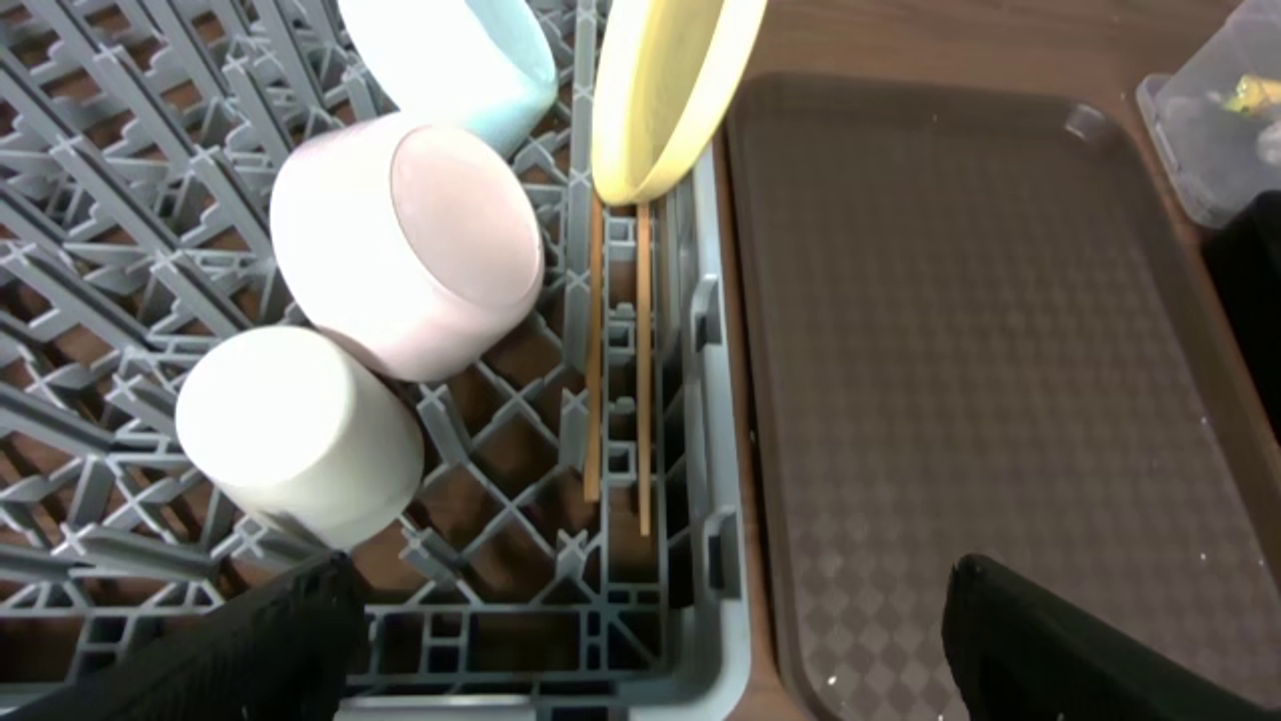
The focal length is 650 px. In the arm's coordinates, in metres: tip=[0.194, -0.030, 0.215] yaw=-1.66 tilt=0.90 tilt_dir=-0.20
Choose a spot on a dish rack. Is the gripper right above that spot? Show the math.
Dish rack: pixel (549, 617)
Spot straight below the gripper: (577, 641)
Gap right in the image: about -0.013 m
Gap up in the image: about 0.011 m
Image right, in the arm's axes = (cos(yaw), sin(yaw)) = (cos(-1.66), sin(-1.66)) = (-0.089, -0.996)
Image up, in the arm's axes = (-sin(yaw), cos(yaw)) = (0.996, -0.089)
Move = gap right * image right + gap up * image up = -0.013 * (-0.089, -0.996) + 0.011 * (0.996, -0.089) = (0.012, 0.012) m
Target = tip + move = (0.194, -0.030) + (0.012, 0.012) = (0.206, -0.018) m
Length of the move = sqrt(0.012^2 + 0.012^2) = 0.017 m
Lined up (within 0.02 m)? 0.017 < 0.02, so yes
